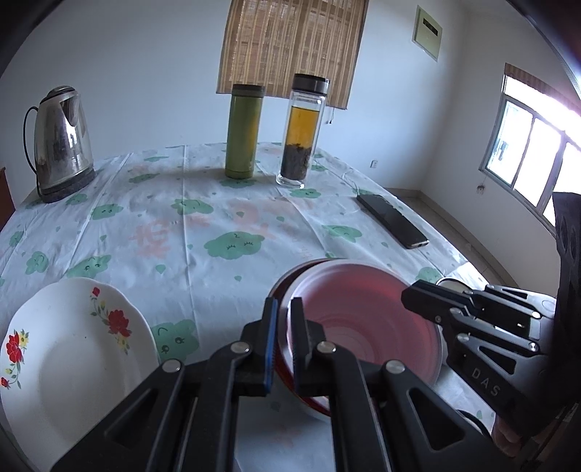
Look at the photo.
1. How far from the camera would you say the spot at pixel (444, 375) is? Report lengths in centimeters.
15.8 cm
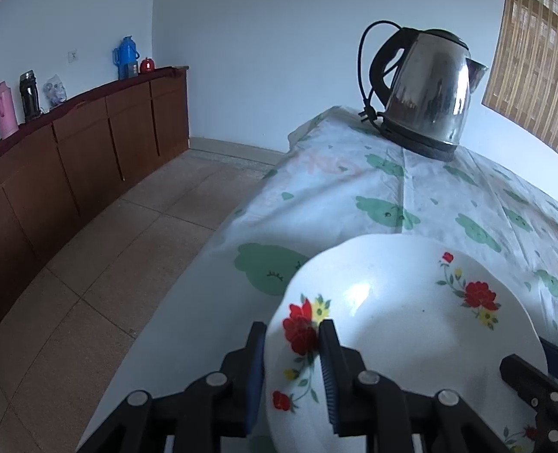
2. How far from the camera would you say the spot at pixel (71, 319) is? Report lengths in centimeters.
89.3 cm
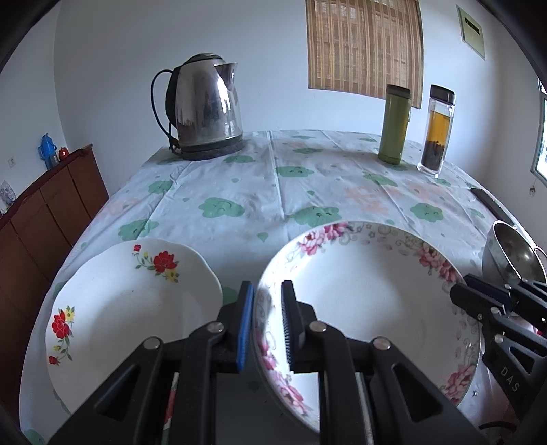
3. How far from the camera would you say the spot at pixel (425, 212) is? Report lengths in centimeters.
25.1 cm
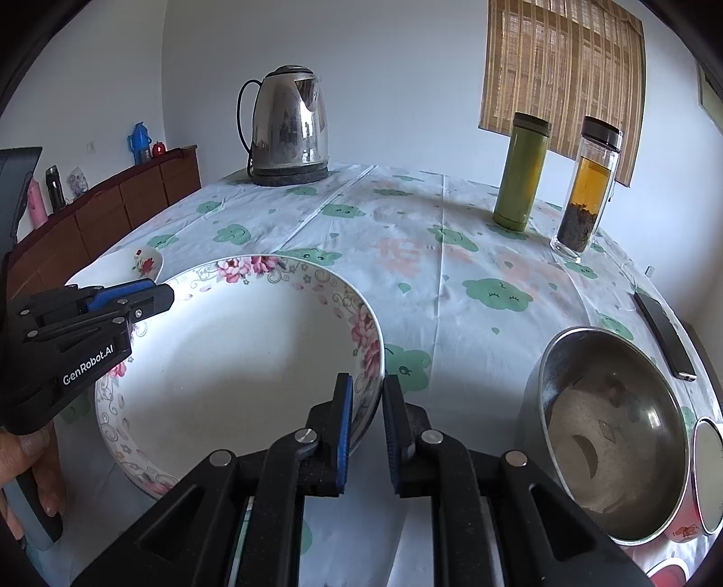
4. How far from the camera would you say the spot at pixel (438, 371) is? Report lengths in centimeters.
17.4 cm
